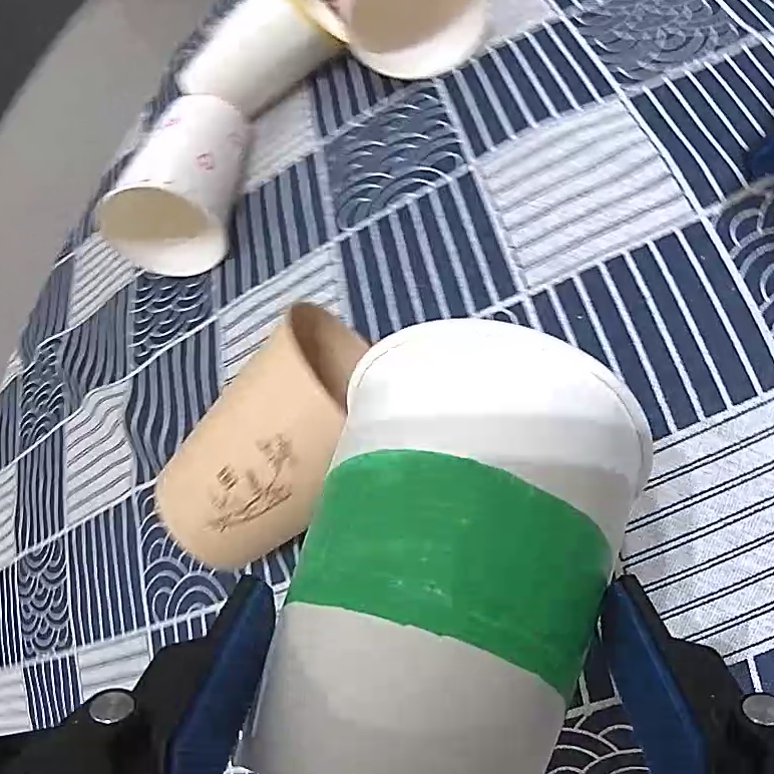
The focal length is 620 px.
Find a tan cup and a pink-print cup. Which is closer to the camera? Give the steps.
Tan cup: pixel (238, 490), depth ≈ 19.3 cm
Pink-print cup: pixel (165, 215), depth ≈ 28.0 cm
Comparison: 19.3 < 28.0
Answer: tan cup
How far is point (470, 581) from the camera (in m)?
0.093
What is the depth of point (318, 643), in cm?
9.2
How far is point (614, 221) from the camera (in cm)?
21.8
